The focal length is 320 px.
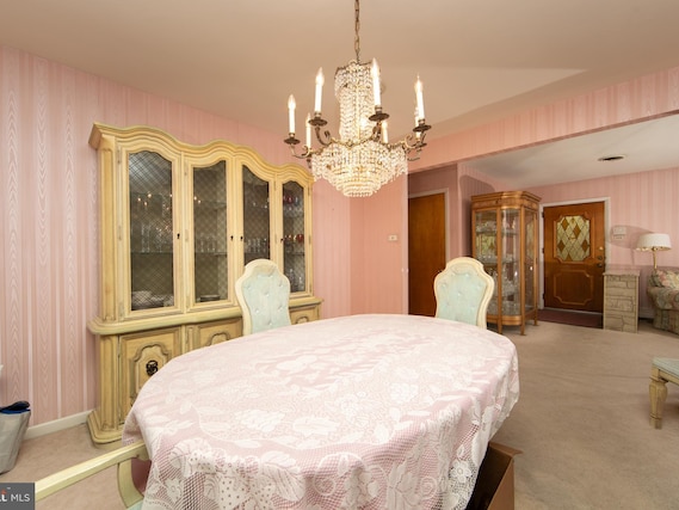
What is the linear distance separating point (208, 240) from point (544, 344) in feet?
13.2

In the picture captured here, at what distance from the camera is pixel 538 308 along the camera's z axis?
6338mm

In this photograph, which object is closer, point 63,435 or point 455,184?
point 63,435

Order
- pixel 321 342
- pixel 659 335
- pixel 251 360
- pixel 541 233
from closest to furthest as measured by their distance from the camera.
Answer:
pixel 251 360 → pixel 321 342 → pixel 659 335 → pixel 541 233

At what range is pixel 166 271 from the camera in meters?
2.23

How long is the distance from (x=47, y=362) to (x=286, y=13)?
2.53 m

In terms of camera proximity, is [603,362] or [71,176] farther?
[603,362]

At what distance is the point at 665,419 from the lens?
214 centimetres

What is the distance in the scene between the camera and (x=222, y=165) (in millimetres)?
2484

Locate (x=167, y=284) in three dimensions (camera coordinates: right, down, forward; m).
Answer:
(-1.23, 0.21, 2.23)

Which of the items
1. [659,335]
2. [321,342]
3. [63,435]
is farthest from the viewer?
[659,335]

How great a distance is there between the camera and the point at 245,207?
8.62 ft

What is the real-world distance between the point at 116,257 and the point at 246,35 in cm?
155

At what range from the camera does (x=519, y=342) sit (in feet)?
13.3

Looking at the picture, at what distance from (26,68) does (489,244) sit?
4.94 metres

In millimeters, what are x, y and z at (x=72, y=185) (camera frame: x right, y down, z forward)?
(-1797, -464, 2089)

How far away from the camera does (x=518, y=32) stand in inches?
70.9

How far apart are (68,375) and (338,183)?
2.17 m

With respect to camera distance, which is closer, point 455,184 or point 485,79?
point 485,79

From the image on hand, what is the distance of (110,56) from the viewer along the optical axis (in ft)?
6.46

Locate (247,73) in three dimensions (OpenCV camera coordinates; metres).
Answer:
(-0.64, -1.25, 2.17)

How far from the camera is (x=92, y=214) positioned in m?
2.16

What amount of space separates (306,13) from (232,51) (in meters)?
0.58
